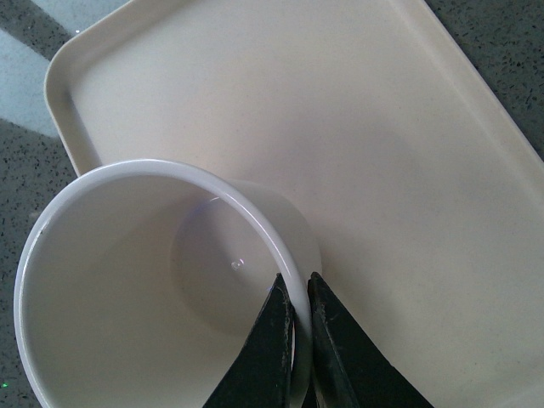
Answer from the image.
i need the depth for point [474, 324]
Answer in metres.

0.174 metres

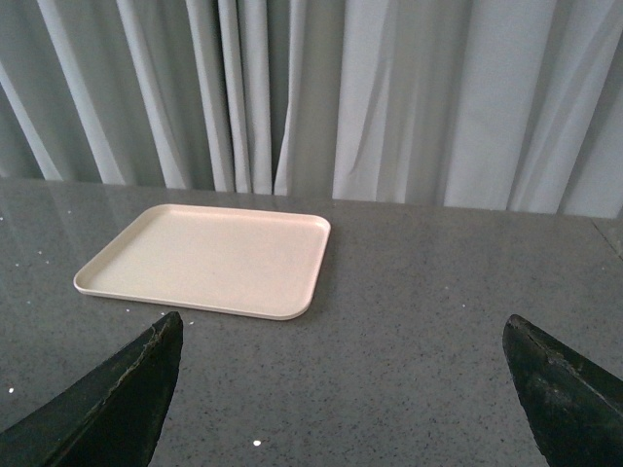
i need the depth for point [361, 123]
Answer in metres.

0.582 metres

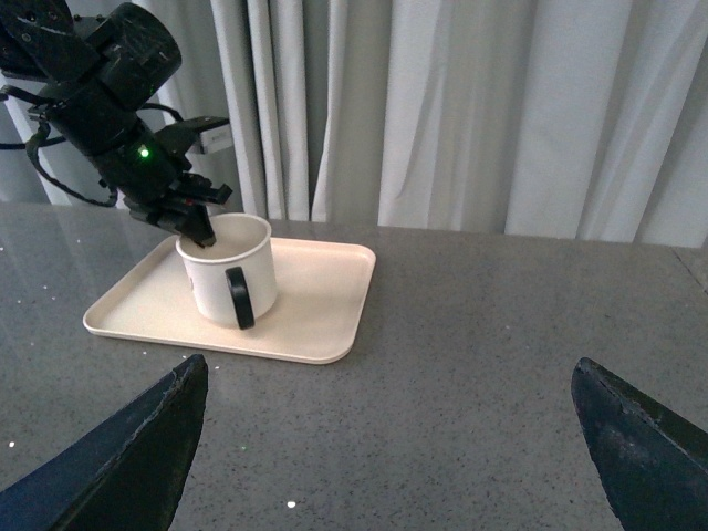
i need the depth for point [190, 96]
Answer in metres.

0.638 metres

